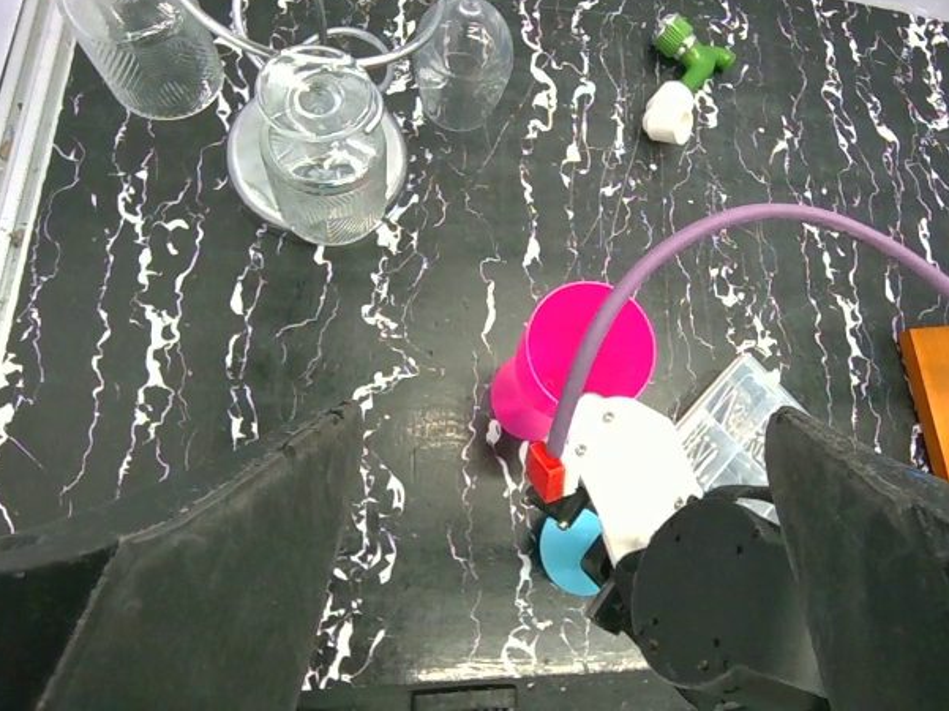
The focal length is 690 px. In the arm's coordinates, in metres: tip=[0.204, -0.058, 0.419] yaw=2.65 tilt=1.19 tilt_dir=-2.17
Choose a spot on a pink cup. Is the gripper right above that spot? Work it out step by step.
Pink cup: pixel (531, 378)
Spot straight below the gripper: (428, 514)
Offset right in the image ≈ 0.044 m
Offset up in the image ≈ 0.071 m
Image right, in the arm's axes = (cos(yaw), sin(yaw)) = (cos(2.65), sin(2.65)) = (-0.882, 0.472)
Image up, in the arm's axes = (-sin(yaw), cos(yaw)) = (-0.472, -0.882)
Move = offset right × image right + offset up × image up = 0.044 × (-0.882, 0.472) + 0.071 × (-0.472, -0.882) = (-0.072, -0.042) m
Target = tip + move = (0.204, -0.058) + (-0.072, -0.042) = (0.132, -0.100) m
Distance to move = √((-0.072)² + (-0.042)²) = 0.083 m
Lined up (within 0.02 m)? 0.083 ≥ 0.02, so no
